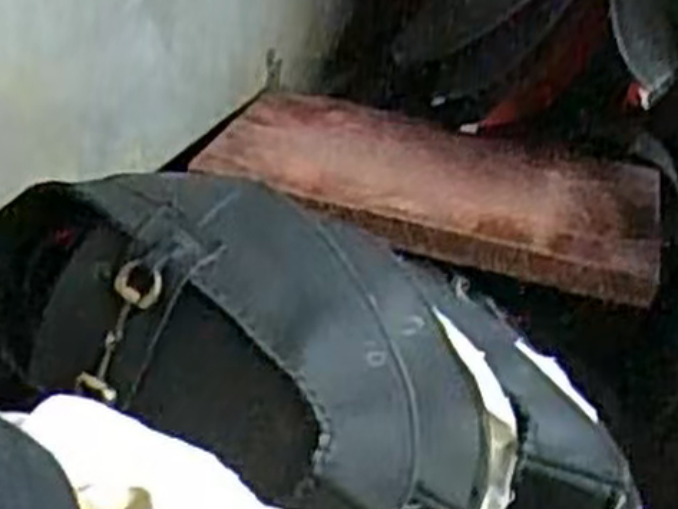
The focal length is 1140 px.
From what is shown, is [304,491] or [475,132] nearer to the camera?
[304,491]

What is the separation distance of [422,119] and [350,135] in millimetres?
59

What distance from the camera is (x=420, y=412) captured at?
491mm

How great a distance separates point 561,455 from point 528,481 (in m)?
0.02

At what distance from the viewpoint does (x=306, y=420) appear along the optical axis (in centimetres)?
47.4

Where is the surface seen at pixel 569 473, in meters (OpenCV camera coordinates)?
(0.096, 0.092, 0.476)

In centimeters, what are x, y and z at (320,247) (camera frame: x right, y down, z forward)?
(-0.8, -0.3, 51.5)

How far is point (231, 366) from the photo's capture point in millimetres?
496

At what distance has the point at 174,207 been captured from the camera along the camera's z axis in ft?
1.76

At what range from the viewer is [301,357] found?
0.49 meters

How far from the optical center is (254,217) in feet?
1.72

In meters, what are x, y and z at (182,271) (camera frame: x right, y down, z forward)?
(-0.071, 0.008, 0.517)

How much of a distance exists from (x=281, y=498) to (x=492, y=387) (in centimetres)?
10.9

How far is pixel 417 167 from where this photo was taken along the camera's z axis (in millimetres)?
742

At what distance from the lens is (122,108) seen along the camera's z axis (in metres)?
0.70

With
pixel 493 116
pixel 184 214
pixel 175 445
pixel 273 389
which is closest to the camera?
pixel 175 445

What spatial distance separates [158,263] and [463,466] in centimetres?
16.4

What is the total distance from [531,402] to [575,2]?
32.8 cm

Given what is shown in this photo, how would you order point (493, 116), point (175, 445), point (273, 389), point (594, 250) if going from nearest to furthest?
point (175, 445) < point (273, 389) < point (594, 250) < point (493, 116)

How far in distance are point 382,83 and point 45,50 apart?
334mm

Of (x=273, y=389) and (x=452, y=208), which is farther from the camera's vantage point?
(x=452, y=208)

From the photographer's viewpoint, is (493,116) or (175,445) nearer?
(175,445)

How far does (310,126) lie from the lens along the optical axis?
77.2 centimetres
